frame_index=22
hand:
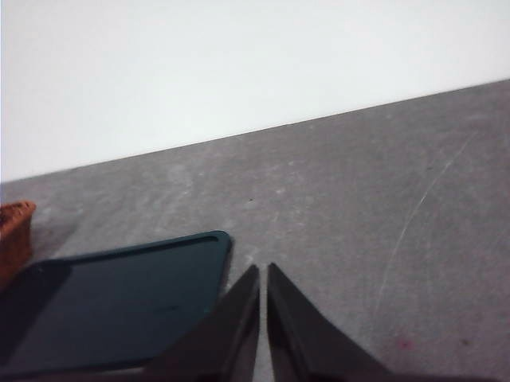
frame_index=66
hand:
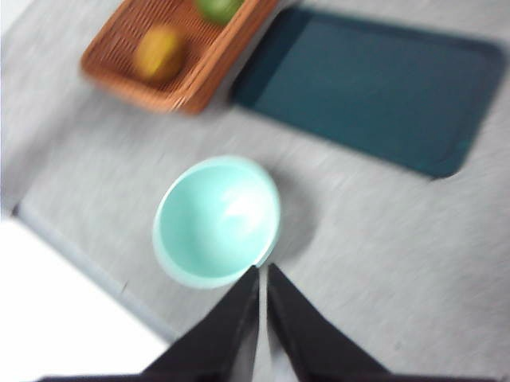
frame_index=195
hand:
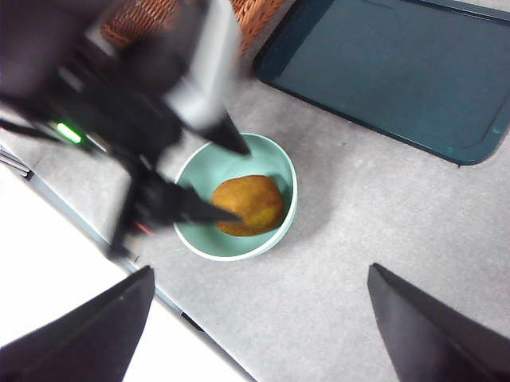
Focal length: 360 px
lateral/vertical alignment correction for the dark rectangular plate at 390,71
right by 5.2 in, then up by 2.0 in

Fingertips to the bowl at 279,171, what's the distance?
9.4 in

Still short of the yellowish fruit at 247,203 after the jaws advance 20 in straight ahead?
no

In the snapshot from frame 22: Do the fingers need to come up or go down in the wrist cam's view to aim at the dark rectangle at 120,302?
down

